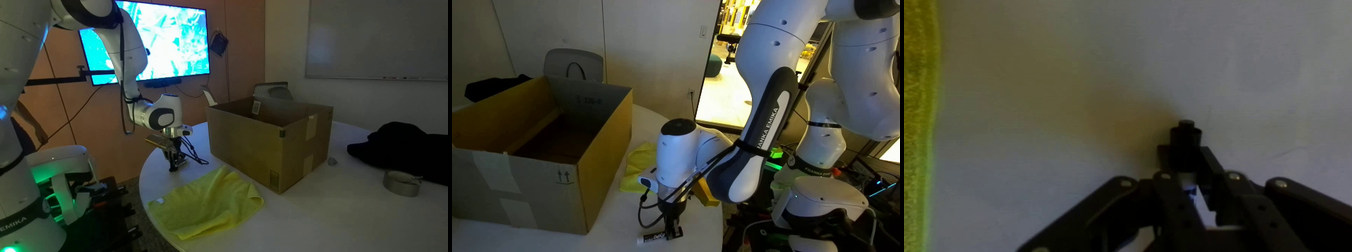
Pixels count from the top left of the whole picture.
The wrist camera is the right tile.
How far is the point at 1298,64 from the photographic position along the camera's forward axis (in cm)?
15.8

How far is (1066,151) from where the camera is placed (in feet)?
0.538

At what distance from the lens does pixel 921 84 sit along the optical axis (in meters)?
0.146

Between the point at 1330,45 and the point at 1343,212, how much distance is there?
0.103 meters

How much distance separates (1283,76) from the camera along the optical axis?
16.0 centimetres

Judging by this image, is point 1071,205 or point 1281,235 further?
point 1071,205

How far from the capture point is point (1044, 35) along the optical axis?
0.146 meters

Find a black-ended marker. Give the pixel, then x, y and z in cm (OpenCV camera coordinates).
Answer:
(1185,145), at (3.2, 1.1, 15.0)

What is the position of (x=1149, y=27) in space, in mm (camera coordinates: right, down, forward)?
(12, -53, 148)

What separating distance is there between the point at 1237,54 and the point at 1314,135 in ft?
0.241

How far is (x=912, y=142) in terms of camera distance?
0.508 ft

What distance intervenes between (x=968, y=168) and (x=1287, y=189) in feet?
0.543

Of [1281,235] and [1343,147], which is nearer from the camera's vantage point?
[1281,235]

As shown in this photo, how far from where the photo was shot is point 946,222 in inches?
6.68

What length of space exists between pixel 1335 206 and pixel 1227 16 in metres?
0.104

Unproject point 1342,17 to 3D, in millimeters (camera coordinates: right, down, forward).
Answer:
(120, -61, 153)

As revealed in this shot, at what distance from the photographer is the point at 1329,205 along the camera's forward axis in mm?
104
